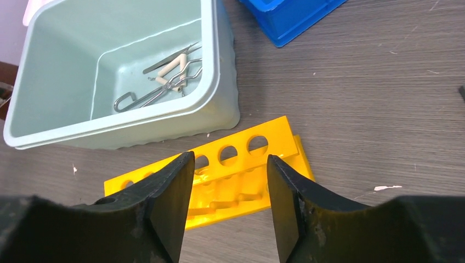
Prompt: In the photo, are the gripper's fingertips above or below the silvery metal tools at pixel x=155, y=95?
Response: below

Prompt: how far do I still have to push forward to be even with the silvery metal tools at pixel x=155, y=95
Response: 225 mm

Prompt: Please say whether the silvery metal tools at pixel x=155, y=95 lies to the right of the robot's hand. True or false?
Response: false

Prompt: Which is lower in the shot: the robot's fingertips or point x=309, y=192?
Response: point x=309, y=192

